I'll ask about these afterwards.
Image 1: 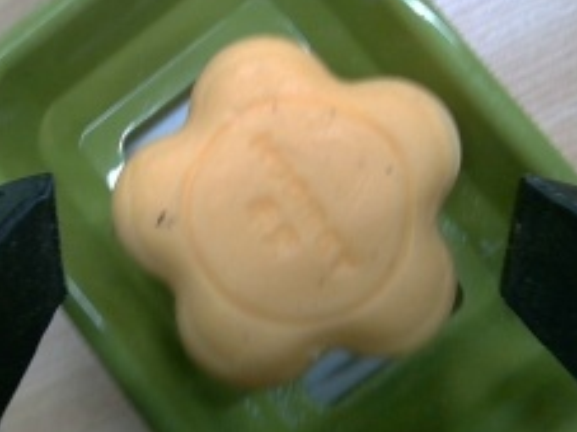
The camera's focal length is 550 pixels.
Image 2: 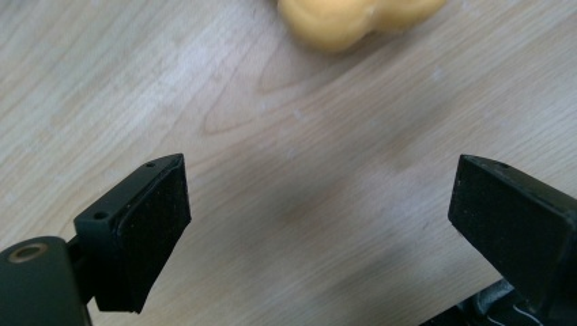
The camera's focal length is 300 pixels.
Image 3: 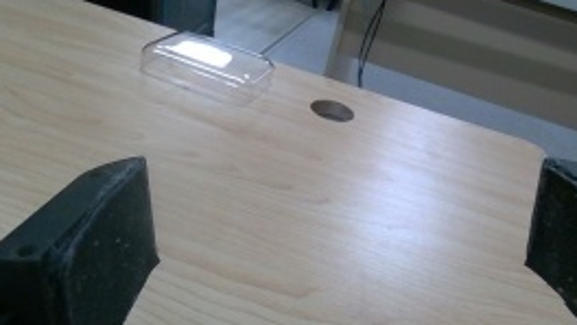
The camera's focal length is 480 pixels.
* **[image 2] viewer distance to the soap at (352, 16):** 3.1 inches
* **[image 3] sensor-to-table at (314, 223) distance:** 13.8 inches
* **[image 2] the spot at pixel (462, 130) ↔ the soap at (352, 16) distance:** 2.6 inches
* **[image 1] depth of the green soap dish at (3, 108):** 4.3 inches
